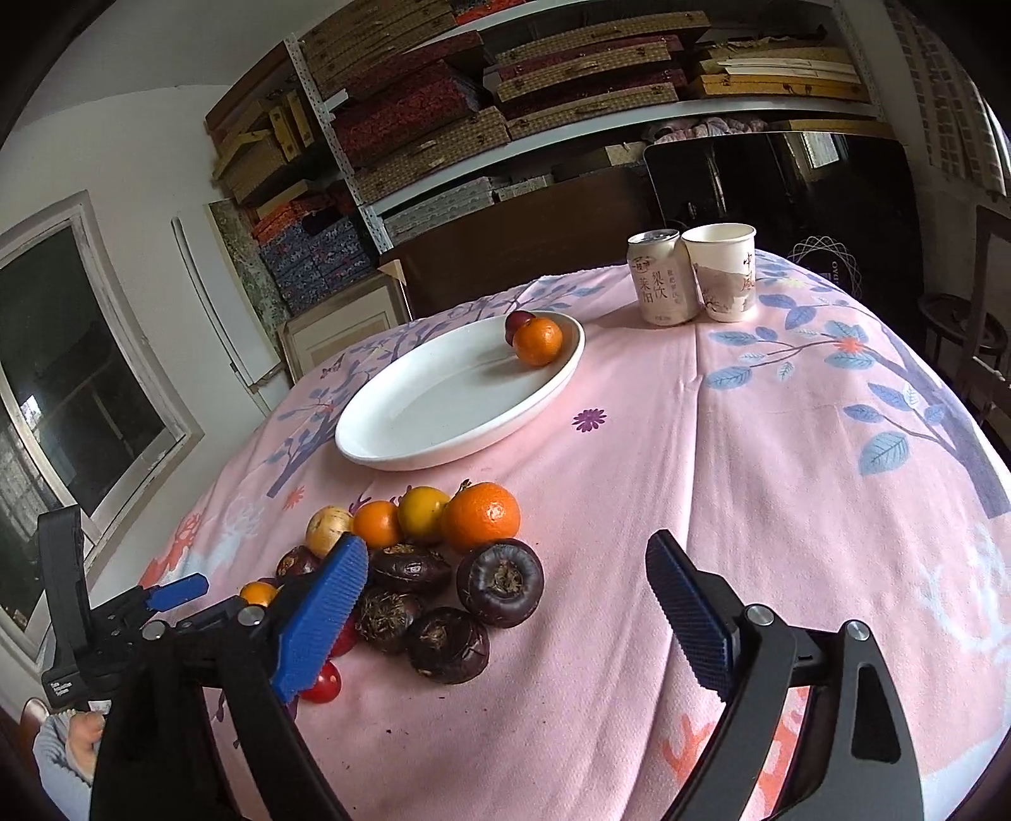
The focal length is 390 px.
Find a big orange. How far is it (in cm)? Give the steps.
Position in the image: (482, 514)
Endpoints: (442, 524), (516, 501)
Span in pixels = √((516 - 442)² + (524 - 501)²) = 77 px
True span ≈ 4.3 cm
Depth = focal length × true span / span in pixels = 390 × 4.3 / 77 = 21.8 cm
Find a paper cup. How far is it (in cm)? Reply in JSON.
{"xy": [721, 249], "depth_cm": 27.2}
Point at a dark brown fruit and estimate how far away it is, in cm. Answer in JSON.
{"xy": [447, 642], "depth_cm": 15.9}
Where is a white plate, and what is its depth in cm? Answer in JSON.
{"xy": [461, 391], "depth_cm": 39.3}
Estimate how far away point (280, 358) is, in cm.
148.3
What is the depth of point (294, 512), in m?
0.335
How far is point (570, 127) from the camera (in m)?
0.882
